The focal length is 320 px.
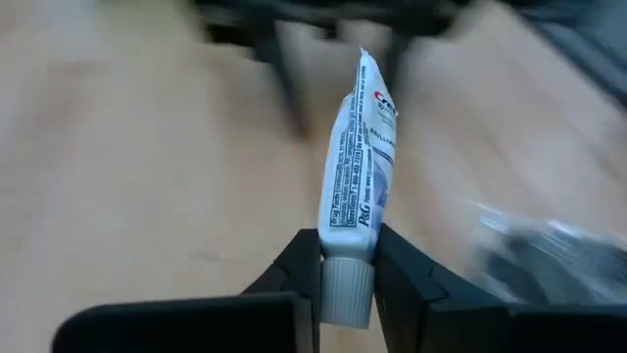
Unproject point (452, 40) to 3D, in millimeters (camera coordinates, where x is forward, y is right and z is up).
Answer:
(276, 119, 122)

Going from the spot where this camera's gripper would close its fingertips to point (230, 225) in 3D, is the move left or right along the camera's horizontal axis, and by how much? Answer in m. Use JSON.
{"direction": "left", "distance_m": 0.053}

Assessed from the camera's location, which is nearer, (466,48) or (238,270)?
(238,270)

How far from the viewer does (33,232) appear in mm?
153

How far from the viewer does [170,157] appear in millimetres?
185

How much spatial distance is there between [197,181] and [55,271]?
74 millimetres

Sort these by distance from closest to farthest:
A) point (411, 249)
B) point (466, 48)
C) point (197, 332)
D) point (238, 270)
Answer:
point (197, 332) < point (411, 249) < point (238, 270) < point (466, 48)

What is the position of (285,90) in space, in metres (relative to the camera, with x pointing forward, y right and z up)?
(0.192, -0.018, 0.054)

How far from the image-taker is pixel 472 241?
16.1 cm

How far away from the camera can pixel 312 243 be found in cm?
8.9

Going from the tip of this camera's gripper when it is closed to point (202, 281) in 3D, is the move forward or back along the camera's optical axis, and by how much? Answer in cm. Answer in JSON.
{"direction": "forward", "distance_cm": 3.4}

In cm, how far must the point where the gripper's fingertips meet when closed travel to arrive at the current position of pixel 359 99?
4.7

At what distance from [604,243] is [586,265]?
2.7 centimetres

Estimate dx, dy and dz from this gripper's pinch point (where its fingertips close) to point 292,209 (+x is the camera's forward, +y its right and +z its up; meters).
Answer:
(0.059, -0.023, 0.003)

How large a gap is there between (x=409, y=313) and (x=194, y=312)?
0.047 m

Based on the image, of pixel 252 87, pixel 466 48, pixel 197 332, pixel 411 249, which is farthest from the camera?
pixel 466 48

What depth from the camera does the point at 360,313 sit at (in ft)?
0.275

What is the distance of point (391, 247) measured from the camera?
8.5 centimetres

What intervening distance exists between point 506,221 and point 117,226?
7.98 inches

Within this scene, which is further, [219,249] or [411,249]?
[219,249]

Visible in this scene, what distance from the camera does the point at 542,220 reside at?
0.171 metres

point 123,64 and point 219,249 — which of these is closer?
point 219,249

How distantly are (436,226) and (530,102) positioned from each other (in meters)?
0.140

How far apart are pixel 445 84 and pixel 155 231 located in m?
0.217

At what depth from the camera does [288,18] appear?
194 mm

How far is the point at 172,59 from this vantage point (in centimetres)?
24.5

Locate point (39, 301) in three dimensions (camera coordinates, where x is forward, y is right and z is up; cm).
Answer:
(13.5, -11.9, -5.2)
